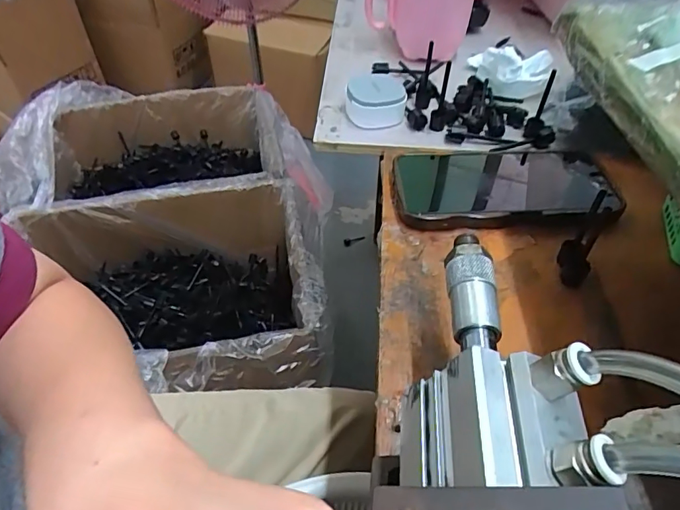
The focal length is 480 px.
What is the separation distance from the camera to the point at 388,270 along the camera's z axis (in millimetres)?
328

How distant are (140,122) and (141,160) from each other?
78 mm

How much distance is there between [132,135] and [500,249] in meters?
0.908

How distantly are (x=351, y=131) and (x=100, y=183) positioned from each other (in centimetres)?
77.0

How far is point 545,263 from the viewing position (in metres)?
0.326

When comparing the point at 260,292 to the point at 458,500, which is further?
the point at 260,292

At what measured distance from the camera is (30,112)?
83.9 centimetres

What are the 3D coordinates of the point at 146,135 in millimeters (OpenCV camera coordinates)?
(-413, -255, 1018)

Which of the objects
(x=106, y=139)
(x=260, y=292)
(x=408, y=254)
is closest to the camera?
(x=408, y=254)

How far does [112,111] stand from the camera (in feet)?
3.263

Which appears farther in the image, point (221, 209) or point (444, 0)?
point (221, 209)

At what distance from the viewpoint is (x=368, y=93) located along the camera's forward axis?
0.438 metres

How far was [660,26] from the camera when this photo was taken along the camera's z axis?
0.816 ft

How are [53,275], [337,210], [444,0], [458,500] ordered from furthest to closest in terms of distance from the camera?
[337,210] > [444,0] > [53,275] > [458,500]

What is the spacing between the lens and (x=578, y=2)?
29.3cm

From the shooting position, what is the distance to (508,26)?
572 millimetres

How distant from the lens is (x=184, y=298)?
78.2 cm

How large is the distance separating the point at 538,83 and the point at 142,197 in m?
0.588

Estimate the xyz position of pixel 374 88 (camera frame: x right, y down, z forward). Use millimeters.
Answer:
(32, -155, 444)

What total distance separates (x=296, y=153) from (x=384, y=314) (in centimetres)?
81.1

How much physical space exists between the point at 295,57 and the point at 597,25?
4.182 ft

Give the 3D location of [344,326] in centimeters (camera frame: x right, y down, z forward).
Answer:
(1.3, 19.3, 129.7)
